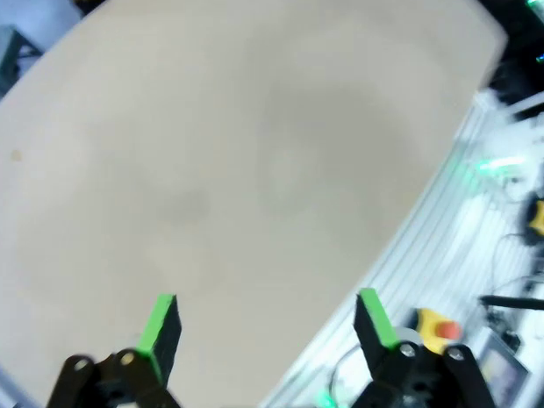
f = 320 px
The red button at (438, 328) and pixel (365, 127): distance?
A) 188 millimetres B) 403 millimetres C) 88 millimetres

B

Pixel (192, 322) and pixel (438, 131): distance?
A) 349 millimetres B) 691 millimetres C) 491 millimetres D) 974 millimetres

C

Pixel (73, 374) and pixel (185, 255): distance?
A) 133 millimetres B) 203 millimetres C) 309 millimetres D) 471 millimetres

C

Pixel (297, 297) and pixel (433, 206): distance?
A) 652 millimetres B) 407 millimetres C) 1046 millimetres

B

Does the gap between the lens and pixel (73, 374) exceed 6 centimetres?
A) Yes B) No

A

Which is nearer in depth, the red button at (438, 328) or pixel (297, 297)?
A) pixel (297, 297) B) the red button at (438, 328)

A

